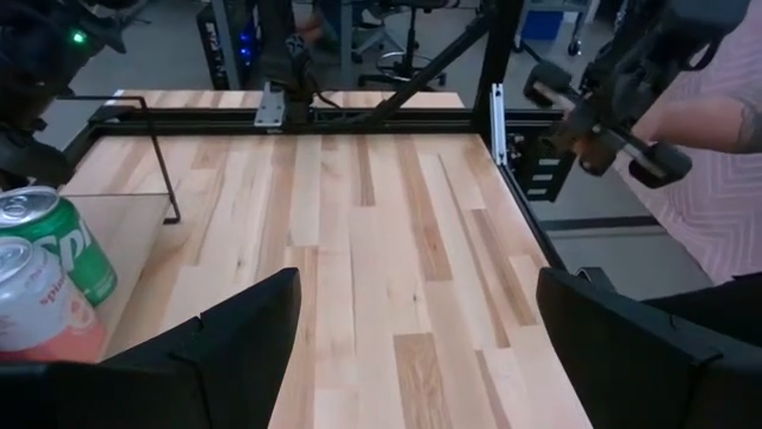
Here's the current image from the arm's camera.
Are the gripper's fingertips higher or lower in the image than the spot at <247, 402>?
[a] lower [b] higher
b
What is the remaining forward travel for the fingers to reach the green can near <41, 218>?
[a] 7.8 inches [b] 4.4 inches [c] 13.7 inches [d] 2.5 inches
a
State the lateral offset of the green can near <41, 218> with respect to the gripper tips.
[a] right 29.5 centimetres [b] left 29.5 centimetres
b
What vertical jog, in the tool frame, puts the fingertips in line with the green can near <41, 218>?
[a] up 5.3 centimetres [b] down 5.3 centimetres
b
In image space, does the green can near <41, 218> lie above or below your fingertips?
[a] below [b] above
b
